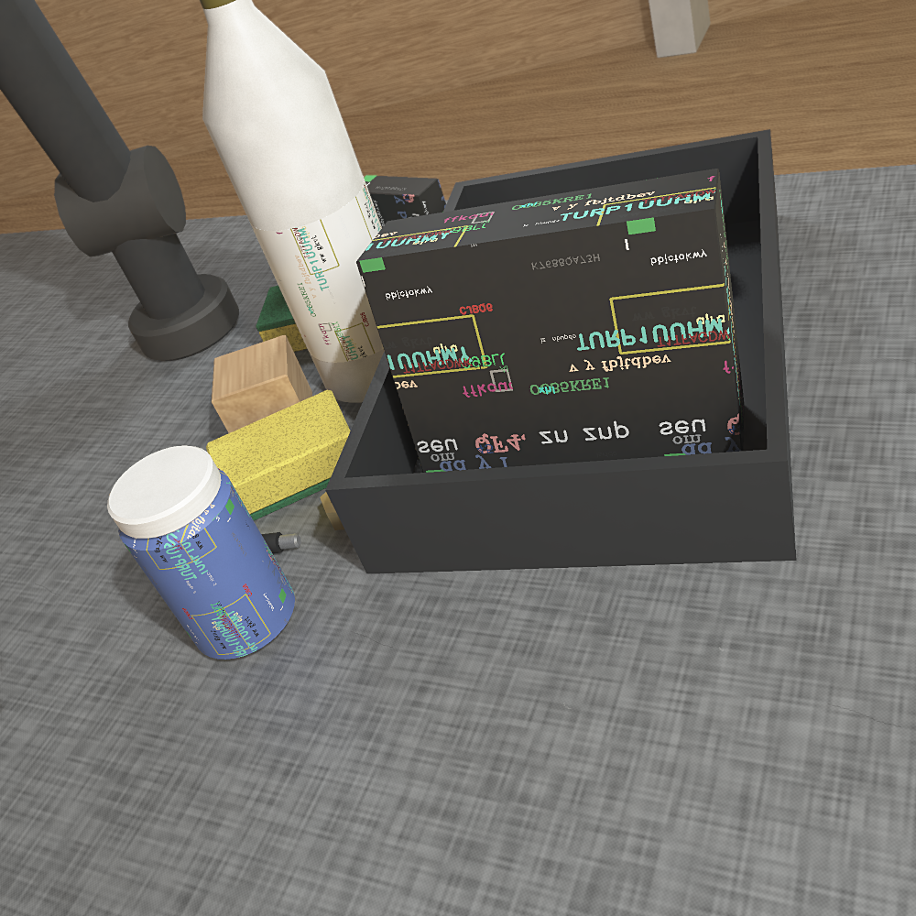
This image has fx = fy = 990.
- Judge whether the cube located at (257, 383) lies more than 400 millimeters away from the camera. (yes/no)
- Yes
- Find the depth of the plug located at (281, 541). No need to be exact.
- About 663 millimeters
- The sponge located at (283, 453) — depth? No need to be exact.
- About 694 millimeters
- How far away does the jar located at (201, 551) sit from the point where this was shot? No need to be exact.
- About 548 millimeters
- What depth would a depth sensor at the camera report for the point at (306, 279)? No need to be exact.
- About 708 millimeters
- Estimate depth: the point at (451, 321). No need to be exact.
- About 594 millimeters
